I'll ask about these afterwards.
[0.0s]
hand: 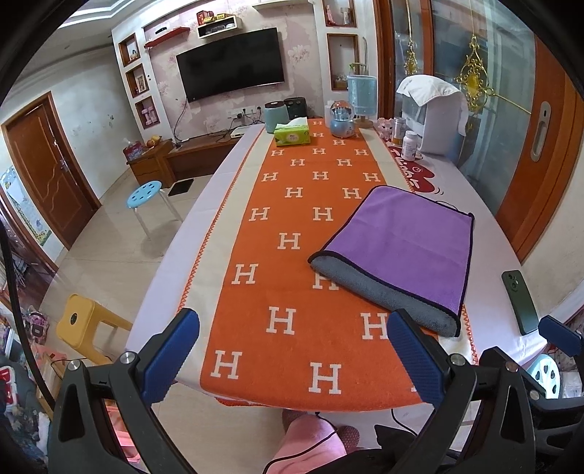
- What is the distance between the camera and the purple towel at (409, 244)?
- 16.3 inches
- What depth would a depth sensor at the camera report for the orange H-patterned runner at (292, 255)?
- 17.1 inches
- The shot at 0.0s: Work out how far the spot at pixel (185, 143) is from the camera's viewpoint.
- 89.5 inches
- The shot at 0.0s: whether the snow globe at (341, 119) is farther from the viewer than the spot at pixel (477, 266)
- yep
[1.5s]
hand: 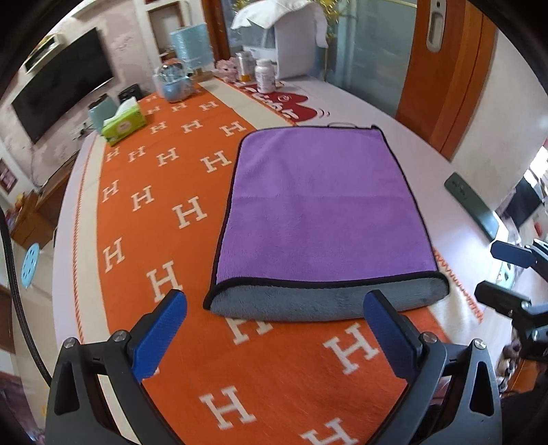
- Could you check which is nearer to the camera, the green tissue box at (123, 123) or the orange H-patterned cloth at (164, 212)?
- the orange H-patterned cloth
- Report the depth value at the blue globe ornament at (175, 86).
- 19.2 inches
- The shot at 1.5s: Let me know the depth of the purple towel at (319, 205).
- 11.0 inches
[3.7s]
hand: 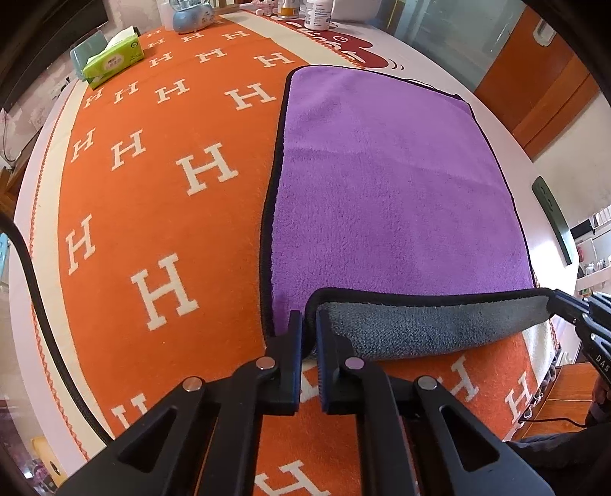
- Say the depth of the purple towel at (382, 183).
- 7.1 inches
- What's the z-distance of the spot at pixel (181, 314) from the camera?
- 5.6 inches
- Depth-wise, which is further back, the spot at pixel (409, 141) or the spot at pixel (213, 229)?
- the spot at pixel (409, 141)
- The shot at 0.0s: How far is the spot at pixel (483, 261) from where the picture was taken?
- 14.2 inches
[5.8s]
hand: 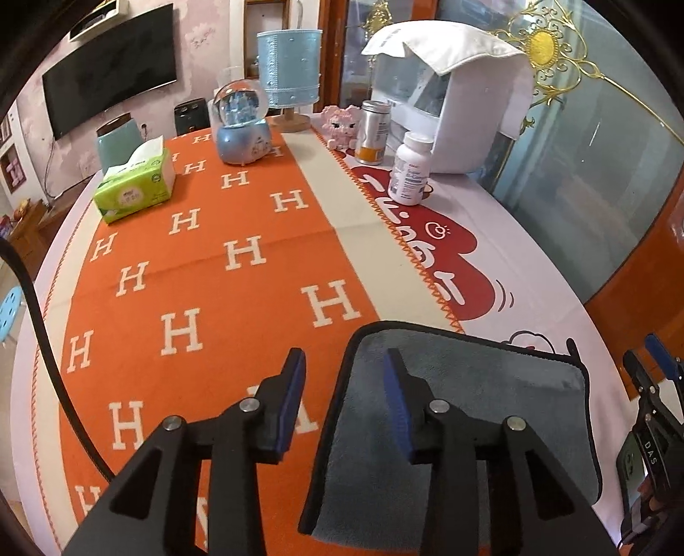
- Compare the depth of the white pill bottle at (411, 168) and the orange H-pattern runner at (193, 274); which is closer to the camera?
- the orange H-pattern runner
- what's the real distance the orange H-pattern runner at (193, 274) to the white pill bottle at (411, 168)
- 11.7 inches
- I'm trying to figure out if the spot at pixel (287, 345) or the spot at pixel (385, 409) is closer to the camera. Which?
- the spot at pixel (385, 409)
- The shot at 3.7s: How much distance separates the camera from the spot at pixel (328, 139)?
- 7.4 inches
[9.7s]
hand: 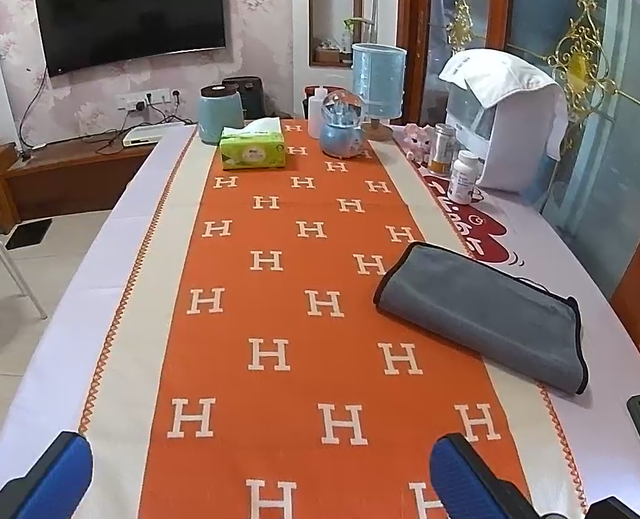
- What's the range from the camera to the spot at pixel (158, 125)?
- 86.8 inches
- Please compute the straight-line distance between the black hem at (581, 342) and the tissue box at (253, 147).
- 27.2 inches
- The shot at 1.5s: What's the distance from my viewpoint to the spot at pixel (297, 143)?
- 13.7 inches
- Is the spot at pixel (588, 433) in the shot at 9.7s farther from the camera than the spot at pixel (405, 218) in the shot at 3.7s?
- yep
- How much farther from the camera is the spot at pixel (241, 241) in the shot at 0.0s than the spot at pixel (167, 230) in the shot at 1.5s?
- 7.7 inches
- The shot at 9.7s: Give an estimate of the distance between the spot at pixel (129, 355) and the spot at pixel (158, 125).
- 84.4 inches
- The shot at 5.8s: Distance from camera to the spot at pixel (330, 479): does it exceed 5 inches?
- yep
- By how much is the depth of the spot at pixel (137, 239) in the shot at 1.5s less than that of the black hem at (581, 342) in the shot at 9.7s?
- 8.5 inches
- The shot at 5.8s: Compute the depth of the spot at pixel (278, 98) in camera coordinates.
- 16.7 inches
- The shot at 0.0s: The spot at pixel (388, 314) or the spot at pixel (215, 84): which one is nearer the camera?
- the spot at pixel (388, 314)
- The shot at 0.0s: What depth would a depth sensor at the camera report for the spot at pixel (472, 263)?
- 14.3 inches
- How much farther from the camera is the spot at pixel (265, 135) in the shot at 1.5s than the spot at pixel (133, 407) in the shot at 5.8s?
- 8.1 inches
